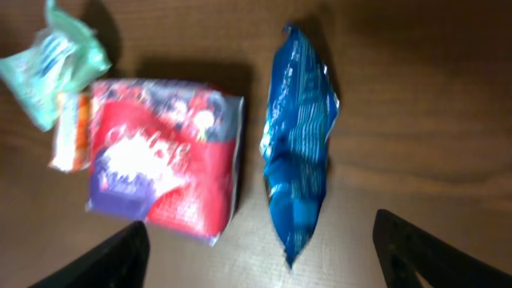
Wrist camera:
Operator: Left or right: which direction should I push the red-and-purple package seen at (166, 123) to close its gap with the photo's centre line? Return JSON.
Robot: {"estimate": "right"}
Operator: To bring the purple-blue Carefree package seen at (302, 107) horizontally closer to the green packet seen at (65, 61), is moving it rightward in the image the wrong way? Return JSON.
Robot: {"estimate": "yes"}
Operator: If the red-and-purple package seen at (166, 123) were dragged vertically to the bottom of the photo, would the bottom-left quarter contain it? Return JSON.
Robot: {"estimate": "yes"}
Operator: Would moving the purple-blue Carefree package seen at (302, 107) leftward in the camera view bring it horizontally closer to the green packet seen at (65, 61)? Return JSON.
Robot: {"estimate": "yes"}
Operator: When a scanner sweeps this picture from top to bottom, does it reach the green packet seen at (65, 61) earlier than the red-and-purple package seen at (166, 123)? Return JSON.
Robot: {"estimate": "yes"}
Operator: Trimming the image from the top edge downward, which of the green packet seen at (65, 61) or the purple-blue Carefree package seen at (302, 107) stays visible longer? Return JSON.
Robot: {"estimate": "the purple-blue Carefree package"}
